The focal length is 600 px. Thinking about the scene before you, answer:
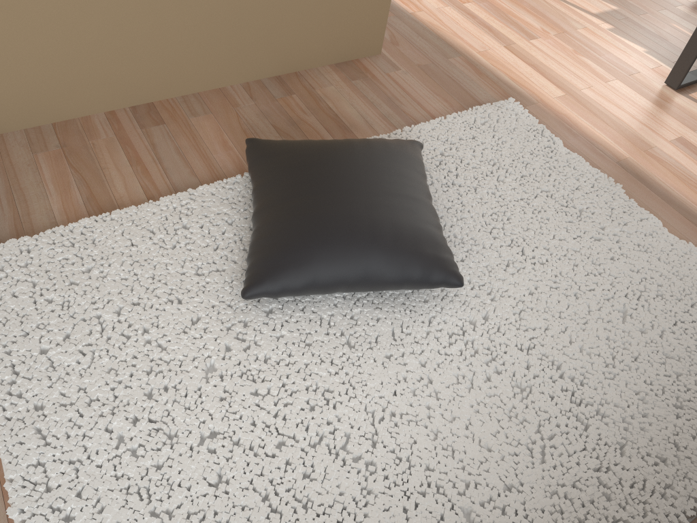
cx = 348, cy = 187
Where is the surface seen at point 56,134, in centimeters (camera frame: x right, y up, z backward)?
(-96, 17, -198)

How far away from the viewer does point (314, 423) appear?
1.35 meters

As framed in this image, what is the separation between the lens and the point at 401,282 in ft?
5.10

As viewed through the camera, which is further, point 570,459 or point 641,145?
point 641,145

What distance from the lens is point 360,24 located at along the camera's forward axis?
8.08 ft

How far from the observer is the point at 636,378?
1.56m

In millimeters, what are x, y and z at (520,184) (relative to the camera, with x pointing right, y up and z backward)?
(595, 11, -2072)

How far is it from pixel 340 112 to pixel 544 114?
33.6 inches

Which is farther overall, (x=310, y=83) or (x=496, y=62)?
(x=496, y=62)

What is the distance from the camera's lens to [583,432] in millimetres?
1424

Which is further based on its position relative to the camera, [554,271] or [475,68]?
[475,68]

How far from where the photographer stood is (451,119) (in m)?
2.29

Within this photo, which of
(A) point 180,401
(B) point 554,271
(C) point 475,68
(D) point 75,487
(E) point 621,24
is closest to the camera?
(D) point 75,487

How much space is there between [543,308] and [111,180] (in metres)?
1.35

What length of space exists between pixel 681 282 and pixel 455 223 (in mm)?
704

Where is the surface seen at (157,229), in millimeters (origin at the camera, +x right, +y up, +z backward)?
(-541, -118, -1698)

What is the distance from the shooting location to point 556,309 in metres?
1.69

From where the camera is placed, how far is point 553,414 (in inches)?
57.0

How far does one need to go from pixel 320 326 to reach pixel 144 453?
50cm

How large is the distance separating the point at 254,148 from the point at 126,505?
3.34 feet

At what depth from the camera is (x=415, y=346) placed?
153cm

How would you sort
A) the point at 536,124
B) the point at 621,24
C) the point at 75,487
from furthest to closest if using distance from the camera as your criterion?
the point at 621,24
the point at 536,124
the point at 75,487

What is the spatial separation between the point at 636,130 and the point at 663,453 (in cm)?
143
